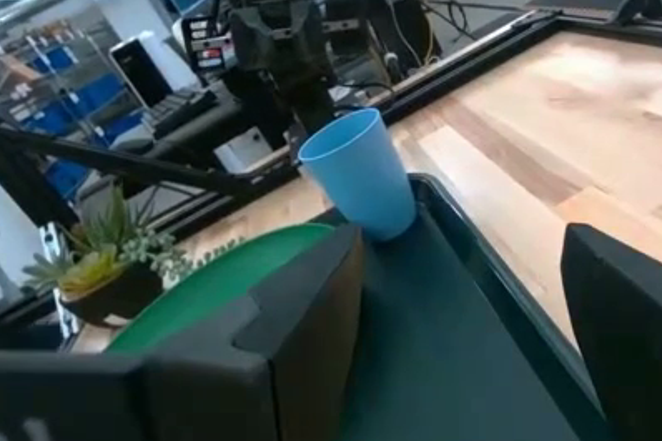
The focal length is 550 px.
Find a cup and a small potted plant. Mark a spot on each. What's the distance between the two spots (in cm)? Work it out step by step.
Cup: at (348, 155), depth ≈ 43.4 cm
Small potted plant: at (108, 272), depth ≈ 56.7 cm
Offset across the image ≈ 29.3 cm
Depth offset = 56.7 - 43.4 = 13.3 cm
Total distance = √(offset across the image² + depth offset²) = √(29.3² + 13.3²) = 32.2 cm
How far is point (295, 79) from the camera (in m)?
0.70
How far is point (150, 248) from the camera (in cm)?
60.9
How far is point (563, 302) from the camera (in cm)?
33.1
